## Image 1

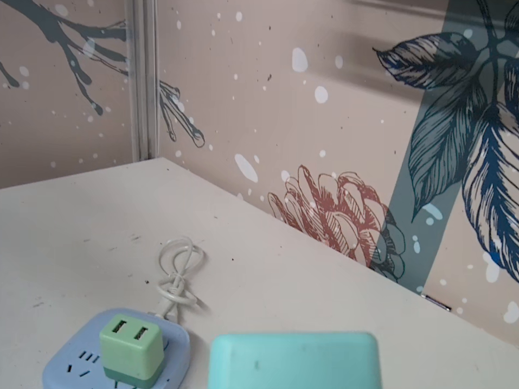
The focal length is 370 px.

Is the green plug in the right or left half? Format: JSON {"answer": "left"}
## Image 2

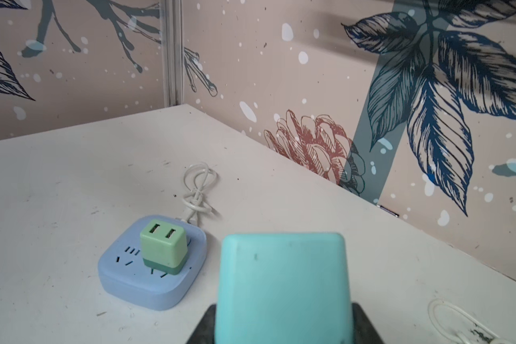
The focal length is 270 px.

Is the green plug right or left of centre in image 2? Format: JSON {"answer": "left"}
